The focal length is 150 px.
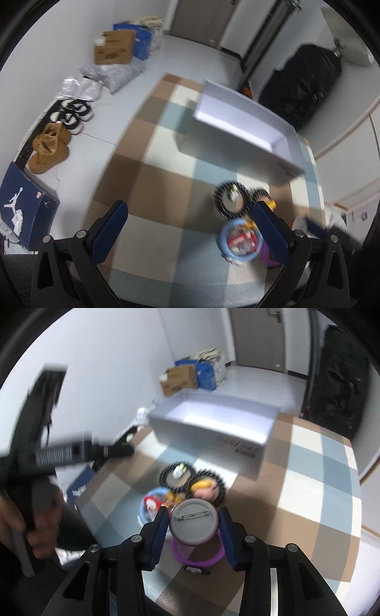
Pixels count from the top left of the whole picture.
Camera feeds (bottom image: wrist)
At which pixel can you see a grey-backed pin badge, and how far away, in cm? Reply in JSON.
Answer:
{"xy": [193, 522], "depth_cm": 10.8}

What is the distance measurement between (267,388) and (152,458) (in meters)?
1.548

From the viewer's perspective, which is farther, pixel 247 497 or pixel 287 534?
pixel 247 497

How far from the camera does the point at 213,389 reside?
126.9cm

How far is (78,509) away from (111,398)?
889 millimetres

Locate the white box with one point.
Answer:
(214, 426)

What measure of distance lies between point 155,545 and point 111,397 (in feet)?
3.409

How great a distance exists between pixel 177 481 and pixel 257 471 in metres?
0.103

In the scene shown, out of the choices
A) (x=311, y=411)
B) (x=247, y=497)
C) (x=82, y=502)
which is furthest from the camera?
(x=311, y=411)

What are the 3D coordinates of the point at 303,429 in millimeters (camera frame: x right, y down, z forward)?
(210, -83, 214)

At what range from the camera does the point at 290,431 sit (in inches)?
8.54

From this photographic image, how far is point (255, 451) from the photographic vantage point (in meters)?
0.138

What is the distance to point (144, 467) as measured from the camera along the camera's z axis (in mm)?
224

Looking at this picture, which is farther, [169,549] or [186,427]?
[186,427]

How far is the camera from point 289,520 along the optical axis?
13.3 cm

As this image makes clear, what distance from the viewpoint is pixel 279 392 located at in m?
1.136

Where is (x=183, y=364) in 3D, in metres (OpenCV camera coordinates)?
(-0.101, -0.963, 1.046)

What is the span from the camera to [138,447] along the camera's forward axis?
0.849ft

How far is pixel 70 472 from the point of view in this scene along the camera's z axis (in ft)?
2.291
